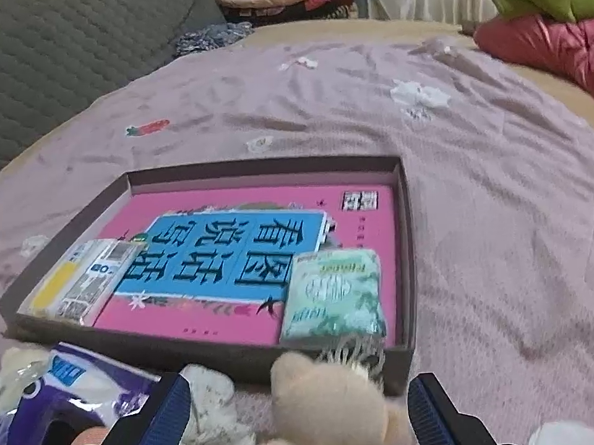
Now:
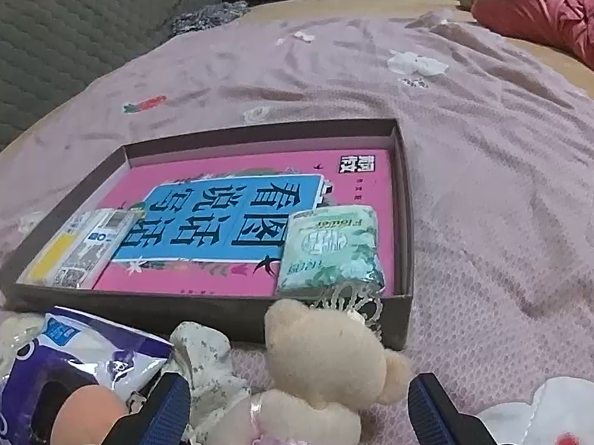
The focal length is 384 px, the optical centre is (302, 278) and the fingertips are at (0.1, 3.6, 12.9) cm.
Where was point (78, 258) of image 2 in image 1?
[80, 290]
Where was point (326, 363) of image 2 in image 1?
[330, 417]
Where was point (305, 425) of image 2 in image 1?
out of view
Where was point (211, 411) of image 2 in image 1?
out of view
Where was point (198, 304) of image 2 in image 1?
[202, 346]
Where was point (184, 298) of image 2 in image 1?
[188, 340]
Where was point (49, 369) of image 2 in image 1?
[55, 408]
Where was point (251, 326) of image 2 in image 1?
[255, 368]
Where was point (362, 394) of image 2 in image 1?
out of view
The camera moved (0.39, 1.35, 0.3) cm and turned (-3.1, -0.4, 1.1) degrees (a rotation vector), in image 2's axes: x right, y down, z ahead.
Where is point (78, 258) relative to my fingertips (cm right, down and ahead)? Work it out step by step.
Same point in image 1: (80, 290)
Lens distortion: too large to triangulate
Depth by eye ≈ 25.0 cm
Right of the camera ≈ -16.7 cm
Down from the camera ≈ -1.5 cm
From the fingertips = (right, down, depth) - fingertips = (-16.7, -1.5, 25.0) - (0.1, 3.6, 12.9) = (-16.8, -5.1, 12.1) cm
Is that point where the fingertips would close? no
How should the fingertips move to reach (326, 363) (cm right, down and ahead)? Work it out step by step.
Same point in image 1: (330, 417)
Lens distortion: too large to triangulate
Depth by eye ≈ 13.3 cm
Right of the camera = (x - centre x) · depth / focal length = (326 - 302) · 13.3 / 384 = 0.8 cm
Down from the camera = (y - centre y) · depth / focal length = (363 - 278) · 13.3 / 384 = 2.9 cm
From the fingertips = (right, down, depth) - fingertips = (0.8, 2.9, 13.3) - (0.1, 3.6, 12.9) = (0.7, -0.7, 0.4) cm
Is that point where the fingertips would close? maybe
